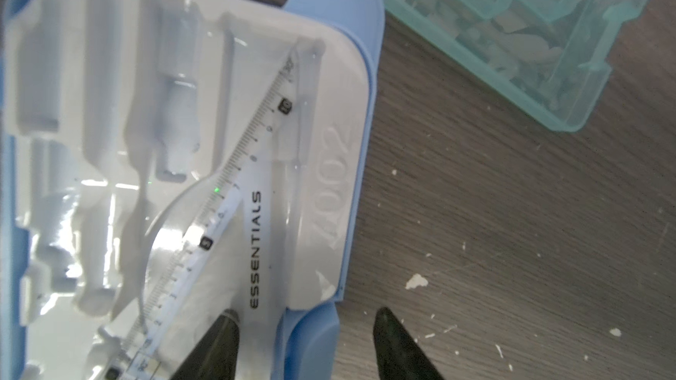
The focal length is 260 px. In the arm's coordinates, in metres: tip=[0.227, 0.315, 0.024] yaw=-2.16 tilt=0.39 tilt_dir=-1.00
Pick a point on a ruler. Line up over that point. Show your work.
Ruler: pixel (131, 370)
Spot straight below the gripper: (317, 319)
Gap right in the image: about -0.060 m
Gap up in the image: about -0.008 m
Image right, in the arm's axes = (cos(yaw), sin(yaw)) = (cos(-2.16), sin(-2.16)) = (-0.556, -0.831)
Image up, in the arm's axes = (-sin(yaw), cos(yaw)) = (0.831, -0.556)
Move = gap right * image right + gap up * image up = -0.060 * (-0.556, -0.831) + (-0.008) * (0.831, -0.556) = (0.027, 0.054) m
Target = tip + move = (0.227, 0.315) + (0.027, 0.054) = (0.254, 0.369) m
Distance to move = sqrt(0.027^2 + 0.054^2) = 0.060 m
Lined up already (within 0.02 m)? 0.060 >= 0.02, so no
